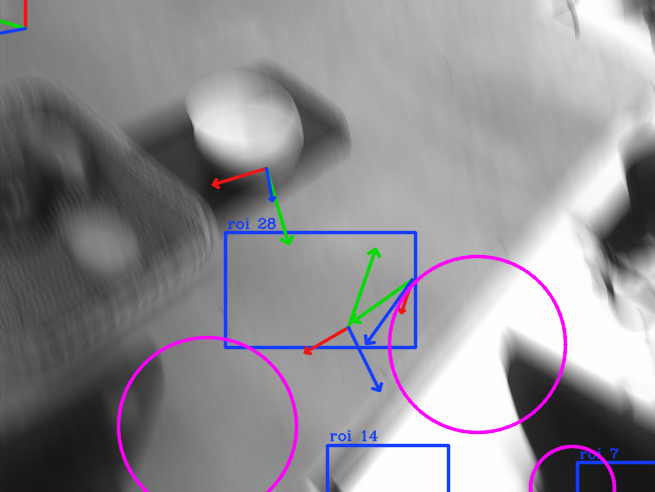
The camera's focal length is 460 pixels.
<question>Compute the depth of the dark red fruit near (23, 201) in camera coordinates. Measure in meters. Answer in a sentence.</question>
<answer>I'd say 0.412 metres.</answer>
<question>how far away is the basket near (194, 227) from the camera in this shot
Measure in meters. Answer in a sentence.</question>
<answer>It's roughly 0.426 metres from the lens.</answer>
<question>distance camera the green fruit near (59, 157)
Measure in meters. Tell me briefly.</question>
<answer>About 0.447 metres from the camera.</answer>
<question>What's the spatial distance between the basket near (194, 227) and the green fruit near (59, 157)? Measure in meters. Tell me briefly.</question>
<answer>Around 0.152 metres.</answer>
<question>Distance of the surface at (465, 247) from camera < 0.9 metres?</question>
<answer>yes</answer>
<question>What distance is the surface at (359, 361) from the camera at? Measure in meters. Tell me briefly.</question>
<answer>0.430 metres from the camera.</answer>
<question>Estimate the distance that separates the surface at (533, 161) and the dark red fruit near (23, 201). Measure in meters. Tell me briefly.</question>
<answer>Roughly 0.600 metres in a straight line.</answer>
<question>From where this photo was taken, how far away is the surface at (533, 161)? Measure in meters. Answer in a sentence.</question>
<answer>I'd say 0.642 metres.</answer>
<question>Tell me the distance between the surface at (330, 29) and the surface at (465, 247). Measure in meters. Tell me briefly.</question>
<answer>Around 0.461 metres.</answer>
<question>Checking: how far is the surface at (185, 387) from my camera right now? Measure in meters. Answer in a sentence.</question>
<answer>Its depth is about 0.394 metres.</answer>
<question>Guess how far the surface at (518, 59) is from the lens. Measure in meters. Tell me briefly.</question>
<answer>Maybe 0.798 metres.</answer>
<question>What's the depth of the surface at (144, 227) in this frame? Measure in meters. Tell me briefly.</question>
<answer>Around 0.472 metres.</answer>
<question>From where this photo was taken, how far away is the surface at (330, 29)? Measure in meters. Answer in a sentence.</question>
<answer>The surface at (330, 29) sits about 0.772 metres away.</answer>
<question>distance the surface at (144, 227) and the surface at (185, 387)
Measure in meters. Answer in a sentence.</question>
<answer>I'd say 0.173 metres.</answer>
